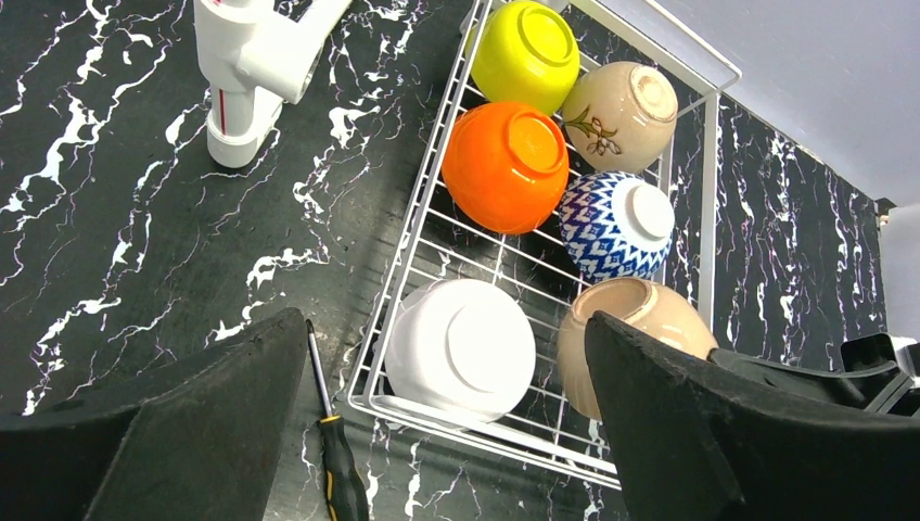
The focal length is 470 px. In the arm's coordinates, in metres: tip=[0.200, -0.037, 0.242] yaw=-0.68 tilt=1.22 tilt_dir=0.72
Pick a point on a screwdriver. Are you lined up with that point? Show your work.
Screwdriver: pixel (346, 496)
Going straight down, the gripper lands at: (317, 372)
Offset right in the image ≈ 0.023 m
Offset up in the image ≈ -0.082 m
Image right, in the arm's axes = (cos(yaw), sin(yaw)) = (cos(-0.68), sin(-0.68)) = (0.778, -0.629)
Image up, in the arm's axes = (-sin(yaw), cos(yaw)) = (0.629, 0.778)
Move = offset right × image right + offset up × image up = 0.023 × (0.778, -0.629) + (-0.082) × (0.629, 0.778) = (-0.034, -0.078) m
Goal = tip + move = (0.200, -0.037) + (-0.034, -0.078) = (0.166, -0.115) m
Length of the move = √((-0.034)² + (-0.078)²) = 0.085 m
Lined up (within 0.02 m)? 0.085 ≥ 0.02, so no
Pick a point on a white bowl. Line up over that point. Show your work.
White bowl: pixel (461, 352)
Going straight down, the gripper lands at: (317, 372)
Offset right in the image ≈ 0.071 m
Offset up in the image ≈ 0.009 m
Image right, in the arm's axes = (cos(yaw), sin(yaw)) = (cos(-0.68), sin(-0.68)) = (0.778, -0.629)
Image up, in the arm's axes = (-sin(yaw), cos(yaw)) = (0.629, 0.778)
Move = offset right × image right + offset up × image up = 0.071 × (0.778, -0.629) + 0.009 × (0.629, 0.778) = (0.061, -0.038) m
Goal = tip + move = (0.200, -0.037) + (0.061, -0.038) = (0.261, -0.075) m
Length of the move = √(0.061² + (-0.038)²) = 0.072 m
Lined up before the move (within 0.02 m)? 0.072 ≥ 0.02, so no
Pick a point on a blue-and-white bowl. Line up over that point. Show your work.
Blue-and-white bowl: pixel (614, 208)
Going straight down, the gripper lands at: (317, 372)
Offset right in the image ≈ 0.220 m
Offset up in the image ≈ 0.137 m
Image right, in the arm's axes = (cos(yaw), sin(yaw)) = (cos(-0.68), sin(-0.68)) = (0.778, -0.629)
Image up, in the arm's axes = (-sin(yaw), cos(yaw)) = (0.629, 0.778)
Move = offset right × image right + offset up × image up = 0.220 × (0.778, -0.629) + 0.137 × (0.629, 0.778) = (0.257, -0.032) m
Goal = tip + move = (0.200, -0.037) + (0.257, -0.032) = (0.457, -0.069) m
Length of the move = √(0.257² + (-0.032)²) = 0.259 m
Lined up before the move (within 0.02 m)? 0.259 ≥ 0.02, so no
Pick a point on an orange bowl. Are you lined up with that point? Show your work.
Orange bowl: pixel (506, 156)
Going straight down, the gripper lands at: (317, 372)
Offset right in the image ≈ 0.109 m
Offset up in the image ≈ 0.155 m
Image right, in the arm's axes = (cos(yaw), sin(yaw)) = (cos(-0.68), sin(-0.68)) = (0.778, -0.629)
Image up, in the arm's axes = (-sin(yaw), cos(yaw)) = (0.629, 0.778)
Move = offset right × image right + offset up × image up = 0.109 × (0.778, -0.629) + 0.155 × (0.629, 0.778) = (0.182, 0.052) m
Goal = tip + move = (0.200, -0.037) + (0.182, 0.052) = (0.382, 0.015) m
Length of the move = √(0.182² + 0.052²) = 0.189 m
Lined up (within 0.02 m)? 0.189 ≥ 0.02, so no
